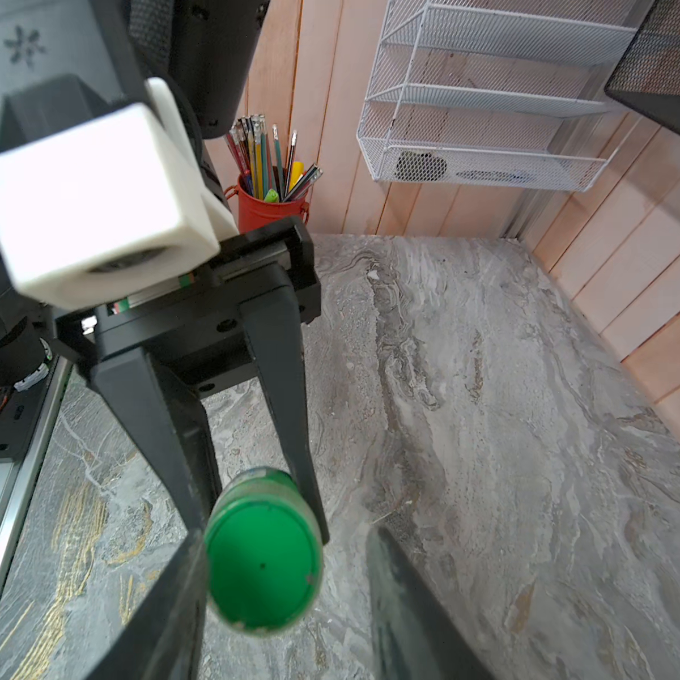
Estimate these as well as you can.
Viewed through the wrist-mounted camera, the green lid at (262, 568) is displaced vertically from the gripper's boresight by 0.3 cm down.
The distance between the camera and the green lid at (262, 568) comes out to 9.4 cm.
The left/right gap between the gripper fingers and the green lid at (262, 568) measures 0.8 cm left.
